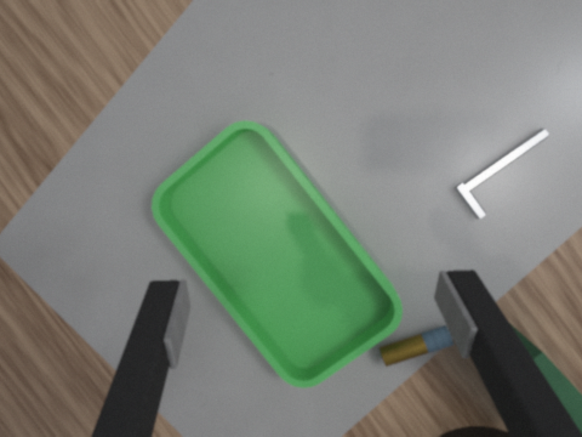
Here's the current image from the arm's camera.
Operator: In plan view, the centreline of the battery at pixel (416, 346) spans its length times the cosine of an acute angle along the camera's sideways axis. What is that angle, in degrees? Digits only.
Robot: 22
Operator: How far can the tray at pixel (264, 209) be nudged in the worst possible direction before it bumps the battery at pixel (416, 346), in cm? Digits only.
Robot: 1.0
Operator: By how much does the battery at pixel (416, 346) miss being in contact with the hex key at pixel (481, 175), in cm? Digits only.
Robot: 7.8
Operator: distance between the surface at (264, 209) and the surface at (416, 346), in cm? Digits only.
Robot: 14.4
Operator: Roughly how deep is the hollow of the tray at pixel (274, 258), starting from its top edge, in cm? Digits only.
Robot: 1.9
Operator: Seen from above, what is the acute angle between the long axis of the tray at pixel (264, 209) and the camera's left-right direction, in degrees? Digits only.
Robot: 51
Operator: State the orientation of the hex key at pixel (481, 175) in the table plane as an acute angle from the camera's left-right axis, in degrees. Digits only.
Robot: 37
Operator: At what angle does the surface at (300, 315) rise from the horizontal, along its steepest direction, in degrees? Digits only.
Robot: 0
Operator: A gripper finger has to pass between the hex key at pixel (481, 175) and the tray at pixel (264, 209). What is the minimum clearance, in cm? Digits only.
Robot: 7.3
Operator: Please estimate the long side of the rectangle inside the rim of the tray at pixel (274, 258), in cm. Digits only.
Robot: 16.8
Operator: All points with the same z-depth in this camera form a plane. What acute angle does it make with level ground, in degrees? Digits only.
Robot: 9
